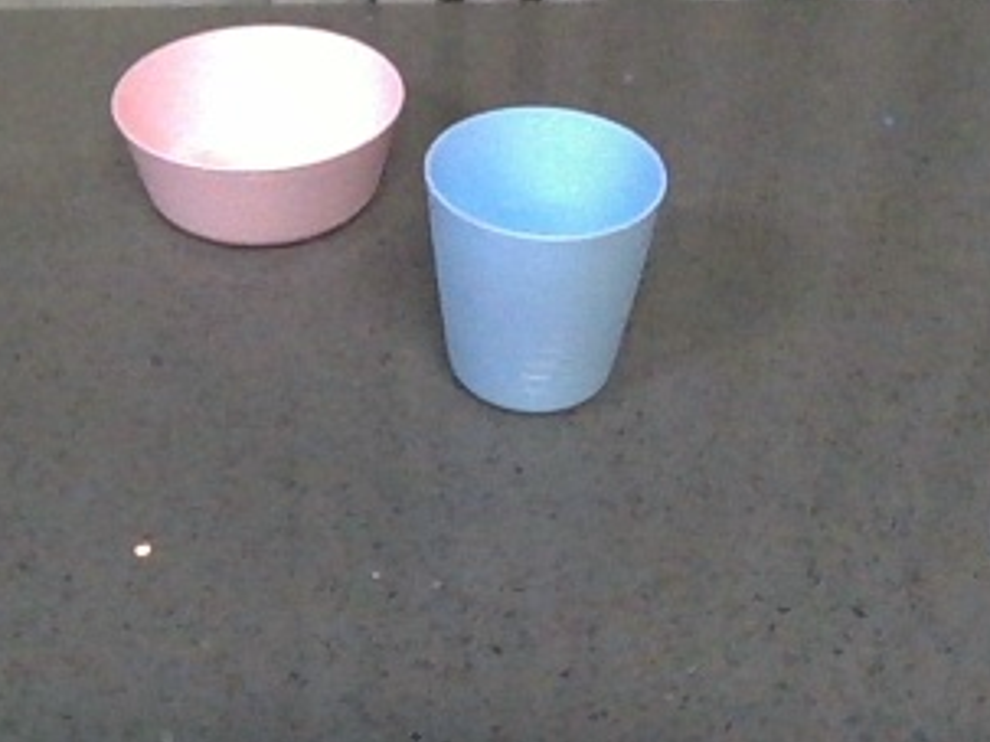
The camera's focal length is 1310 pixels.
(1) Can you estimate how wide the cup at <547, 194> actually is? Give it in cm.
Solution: That'd be about 6.5 cm.
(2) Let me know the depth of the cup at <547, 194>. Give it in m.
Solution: Estimated at 0.456 m.
